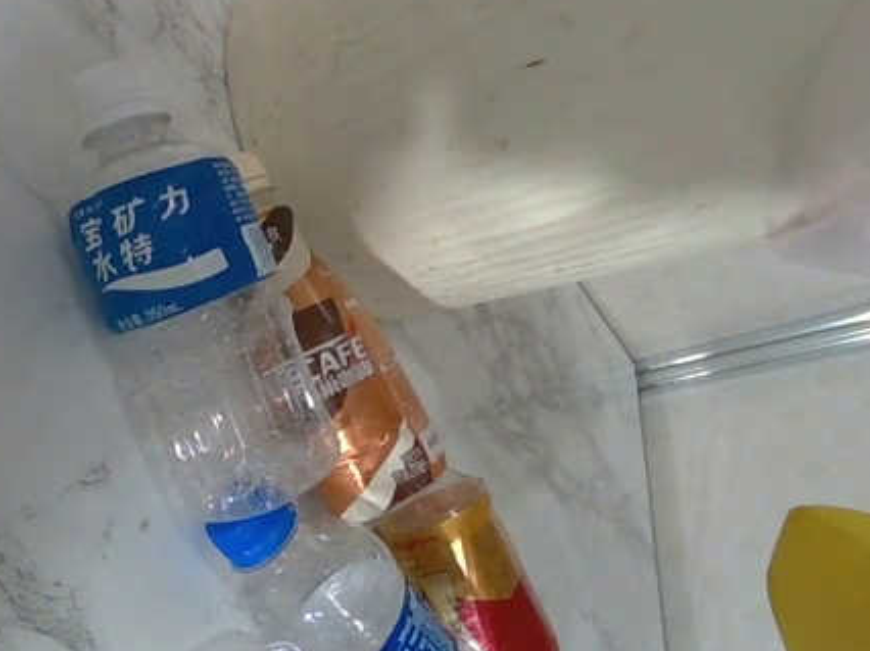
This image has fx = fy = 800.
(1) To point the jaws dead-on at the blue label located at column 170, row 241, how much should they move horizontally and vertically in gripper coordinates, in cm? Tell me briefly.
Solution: Shift 6.5 centimeters to the left and 3.9 centimeters down.
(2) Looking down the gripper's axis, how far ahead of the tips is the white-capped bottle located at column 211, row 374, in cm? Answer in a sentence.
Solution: Counting only the direction the gripper points, the white-capped bottle located at column 211, row 374 is ahead of the jaw tips by 14.7 centimeters.
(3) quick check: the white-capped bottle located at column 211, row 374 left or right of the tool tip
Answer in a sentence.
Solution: In the photo, the white-capped bottle located at column 211, row 374 is found to the left of the gripper.
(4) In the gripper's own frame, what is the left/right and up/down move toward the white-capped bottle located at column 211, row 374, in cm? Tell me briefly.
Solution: Shift 5.3 centimeters to the left and 8.0 centimeters down.
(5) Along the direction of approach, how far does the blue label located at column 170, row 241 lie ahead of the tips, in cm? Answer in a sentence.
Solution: The fingertips would draw even with the blue label located at column 170, row 241 after a forward move of 16.2 centimeters.
